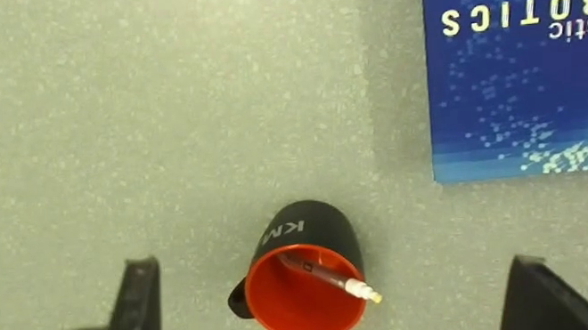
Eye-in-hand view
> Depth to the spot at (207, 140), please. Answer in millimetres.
538 mm.
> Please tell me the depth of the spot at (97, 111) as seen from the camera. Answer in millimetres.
535 mm.
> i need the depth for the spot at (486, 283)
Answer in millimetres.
572 mm.
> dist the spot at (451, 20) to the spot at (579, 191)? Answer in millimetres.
184 mm.
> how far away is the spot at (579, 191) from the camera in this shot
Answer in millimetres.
531 mm.
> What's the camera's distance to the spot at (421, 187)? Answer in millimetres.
540 mm.
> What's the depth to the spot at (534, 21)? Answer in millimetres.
441 mm.
